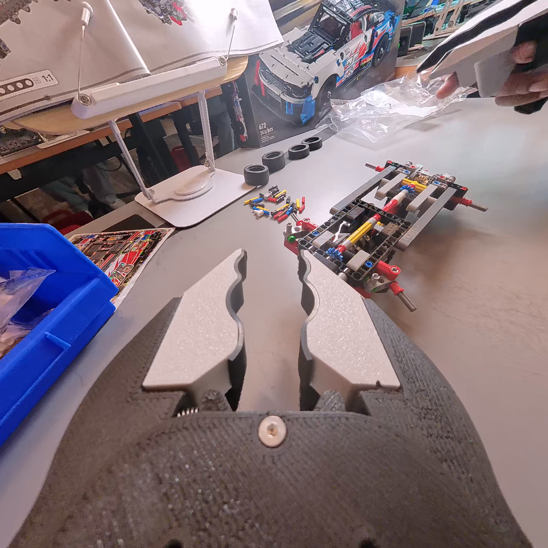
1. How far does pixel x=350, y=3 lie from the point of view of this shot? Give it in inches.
17.7
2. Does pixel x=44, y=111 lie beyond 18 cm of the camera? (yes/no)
Yes.
